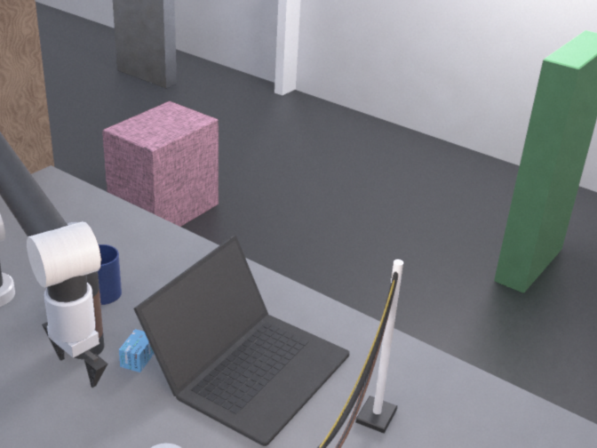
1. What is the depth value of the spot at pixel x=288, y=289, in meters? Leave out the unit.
1.94
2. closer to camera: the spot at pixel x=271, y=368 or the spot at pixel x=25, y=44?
spot at pixel x=271, y=368
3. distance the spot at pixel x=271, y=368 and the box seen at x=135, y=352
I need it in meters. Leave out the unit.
0.28
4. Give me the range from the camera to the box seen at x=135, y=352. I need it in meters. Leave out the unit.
1.66
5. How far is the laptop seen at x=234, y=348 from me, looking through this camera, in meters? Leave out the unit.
1.74
